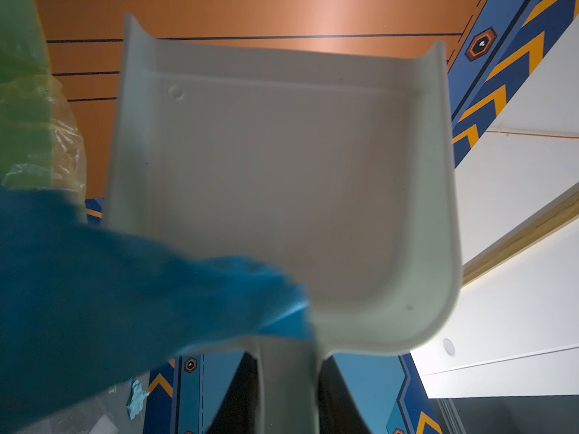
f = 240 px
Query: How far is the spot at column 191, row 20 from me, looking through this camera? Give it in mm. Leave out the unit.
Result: 314
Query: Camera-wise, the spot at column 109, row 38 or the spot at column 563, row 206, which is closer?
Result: spot at column 109, row 38
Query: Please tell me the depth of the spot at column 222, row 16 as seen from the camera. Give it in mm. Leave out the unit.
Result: 318
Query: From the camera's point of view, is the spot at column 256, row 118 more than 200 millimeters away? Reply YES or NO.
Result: NO
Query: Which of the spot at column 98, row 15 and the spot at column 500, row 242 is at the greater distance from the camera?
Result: spot at column 500, row 242
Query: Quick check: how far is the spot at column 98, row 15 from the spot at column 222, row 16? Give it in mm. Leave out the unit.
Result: 149
